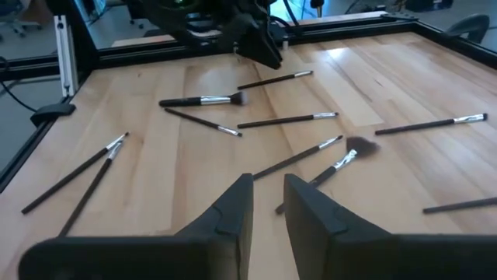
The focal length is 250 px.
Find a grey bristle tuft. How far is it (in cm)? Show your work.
Location: (365, 147)
Endpoints: (346, 147), (379, 147)
Apparent size = 379 - 346 = 33 px
Real size: about 3.8 cm
Distance = focal length * real size / apparent size = 250 * 3.8 / 33 = 28.8 cm
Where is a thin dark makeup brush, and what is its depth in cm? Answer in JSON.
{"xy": [104, 151], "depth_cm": 31.9}
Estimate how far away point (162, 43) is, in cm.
55.8
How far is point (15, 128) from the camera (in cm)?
38.3
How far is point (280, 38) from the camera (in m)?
0.534
